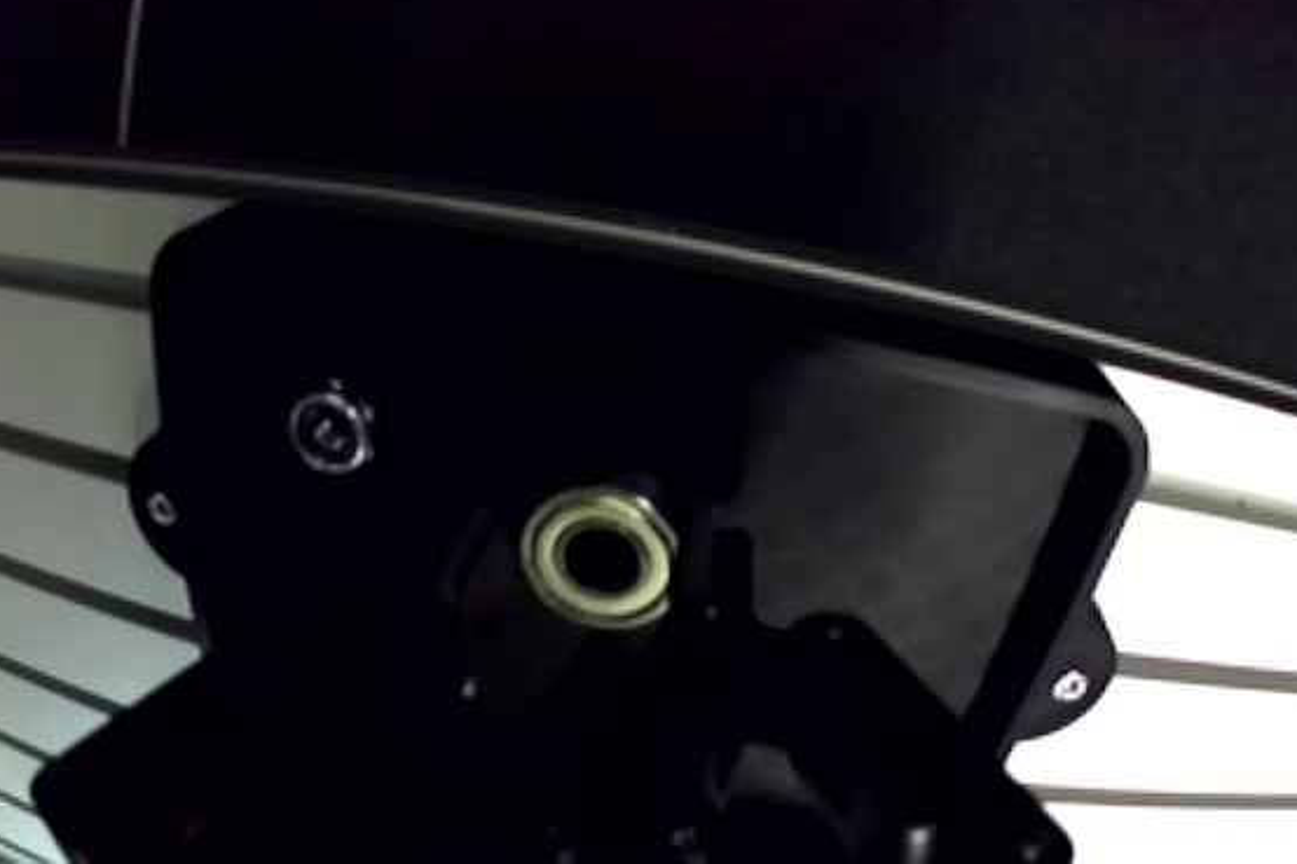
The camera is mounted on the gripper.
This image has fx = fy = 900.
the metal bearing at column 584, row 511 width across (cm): 3.2
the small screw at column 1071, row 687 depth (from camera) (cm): 19.7
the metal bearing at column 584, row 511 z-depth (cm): 17.3
